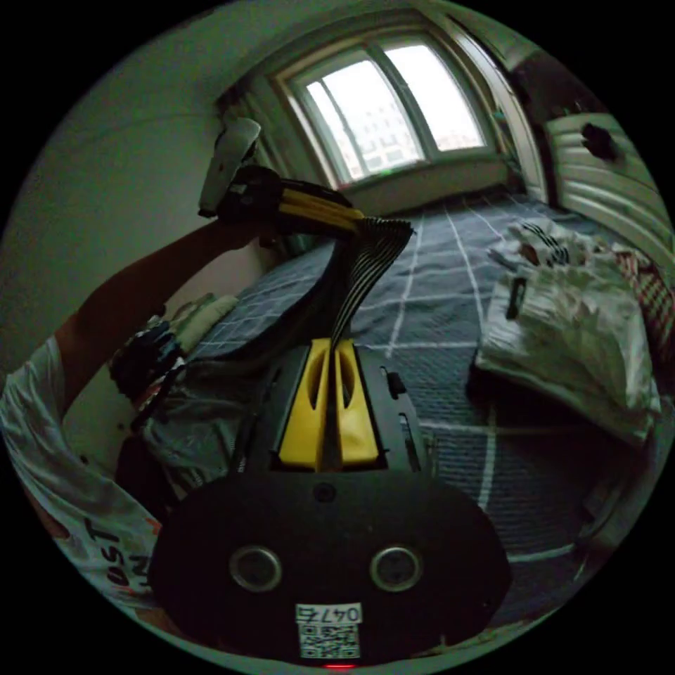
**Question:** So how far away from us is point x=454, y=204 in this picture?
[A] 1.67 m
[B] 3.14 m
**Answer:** A

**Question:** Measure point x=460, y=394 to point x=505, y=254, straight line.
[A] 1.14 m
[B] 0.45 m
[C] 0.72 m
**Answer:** C

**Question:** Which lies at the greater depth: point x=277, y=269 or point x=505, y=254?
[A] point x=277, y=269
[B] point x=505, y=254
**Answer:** A

